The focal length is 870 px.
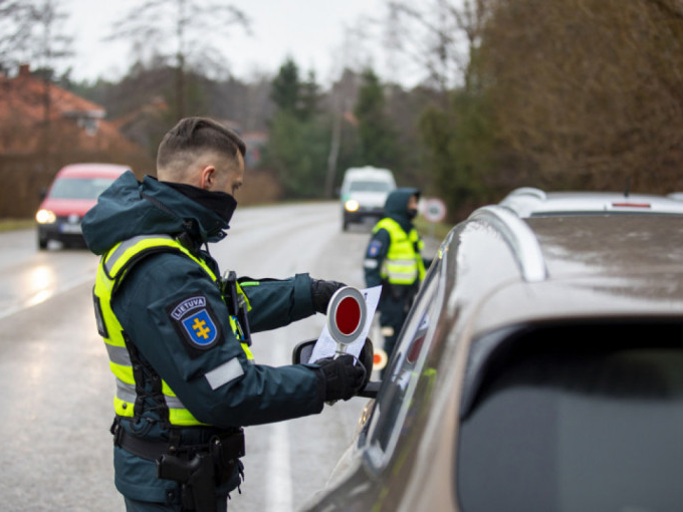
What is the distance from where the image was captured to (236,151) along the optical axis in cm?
264

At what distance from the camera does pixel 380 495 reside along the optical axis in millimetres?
1577

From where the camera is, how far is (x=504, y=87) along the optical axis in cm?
1930

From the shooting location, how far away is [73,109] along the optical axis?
49.1 m

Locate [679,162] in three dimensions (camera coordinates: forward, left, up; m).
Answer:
(10.48, -4.09, 1.14)

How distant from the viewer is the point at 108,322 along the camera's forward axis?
249 cm

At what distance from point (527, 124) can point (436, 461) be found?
50.5 ft

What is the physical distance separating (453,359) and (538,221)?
879 mm

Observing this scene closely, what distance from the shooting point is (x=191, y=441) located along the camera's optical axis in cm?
245

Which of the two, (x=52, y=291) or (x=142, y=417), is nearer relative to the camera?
(x=142, y=417)

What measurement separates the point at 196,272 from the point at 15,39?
29741mm

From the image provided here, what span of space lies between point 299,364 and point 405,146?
228ft

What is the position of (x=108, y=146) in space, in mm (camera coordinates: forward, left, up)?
(36524, 9760, 4617)

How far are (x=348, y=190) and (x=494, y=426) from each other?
96.2ft

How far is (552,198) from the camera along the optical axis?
6.02m

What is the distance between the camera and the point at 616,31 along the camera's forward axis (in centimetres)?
1106

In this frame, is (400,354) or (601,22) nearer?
(400,354)

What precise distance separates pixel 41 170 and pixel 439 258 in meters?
32.1

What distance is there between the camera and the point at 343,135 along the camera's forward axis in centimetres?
7519

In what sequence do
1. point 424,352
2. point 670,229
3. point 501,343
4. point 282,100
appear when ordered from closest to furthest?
point 501,343
point 424,352
point 670,229
point 282,100

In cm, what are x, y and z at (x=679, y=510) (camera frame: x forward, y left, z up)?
(150, -59, -44)

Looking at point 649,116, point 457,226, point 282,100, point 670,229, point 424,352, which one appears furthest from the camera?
point 282,100

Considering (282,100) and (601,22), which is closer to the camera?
(601,22)
